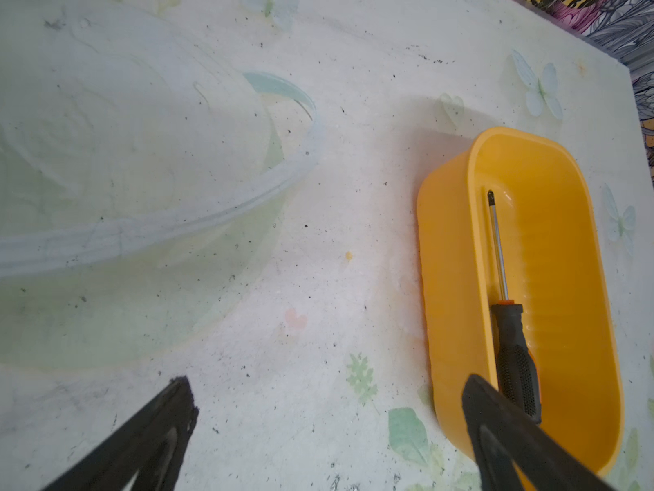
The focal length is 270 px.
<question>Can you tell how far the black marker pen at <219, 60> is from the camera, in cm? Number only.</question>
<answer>not found</answer>
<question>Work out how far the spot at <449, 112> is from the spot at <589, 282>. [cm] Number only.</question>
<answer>19.6</answer>
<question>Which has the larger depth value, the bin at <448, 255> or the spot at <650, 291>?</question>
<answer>spot at <650, 291></answer>
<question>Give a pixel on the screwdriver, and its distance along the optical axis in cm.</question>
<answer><514, 352>, 24.3 cm</answer>
